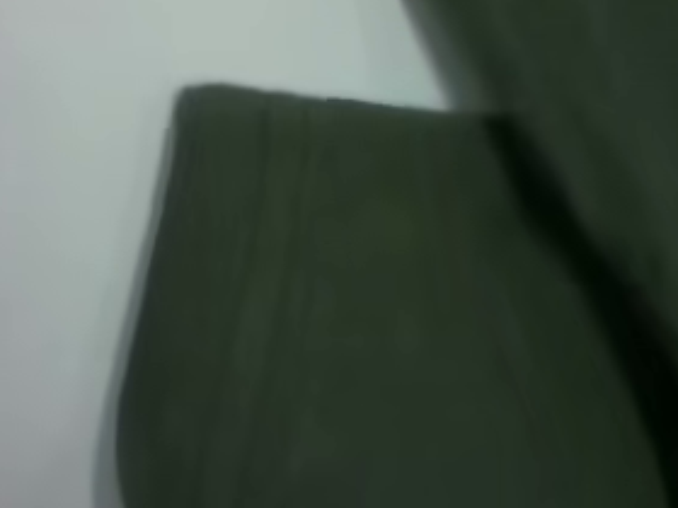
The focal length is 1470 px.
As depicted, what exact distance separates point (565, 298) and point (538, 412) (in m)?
0.019

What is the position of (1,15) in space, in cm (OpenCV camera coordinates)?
(-5.3, -3.7, 22.9)

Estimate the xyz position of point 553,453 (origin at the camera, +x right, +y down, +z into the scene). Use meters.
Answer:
(0.032, 0.030, 0.222)

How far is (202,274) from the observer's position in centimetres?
21.8

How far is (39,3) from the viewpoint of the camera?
232 millimetres

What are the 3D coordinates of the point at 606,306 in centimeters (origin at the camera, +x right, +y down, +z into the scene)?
(4.2, 0.8, 23.1)

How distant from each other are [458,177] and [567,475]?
0.049 meters

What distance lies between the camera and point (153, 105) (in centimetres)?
23.0

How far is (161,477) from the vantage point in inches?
8.06

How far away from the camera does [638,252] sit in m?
0.220

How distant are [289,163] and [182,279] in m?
0.025

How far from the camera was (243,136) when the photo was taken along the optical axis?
22.7cm

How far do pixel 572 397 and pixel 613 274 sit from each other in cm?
2.0

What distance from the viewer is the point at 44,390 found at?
20.7cm

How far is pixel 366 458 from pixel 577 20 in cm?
8.2

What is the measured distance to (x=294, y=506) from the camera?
0.683ft

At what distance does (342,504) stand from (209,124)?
62 millimetres

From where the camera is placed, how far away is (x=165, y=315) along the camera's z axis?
0.214 metres
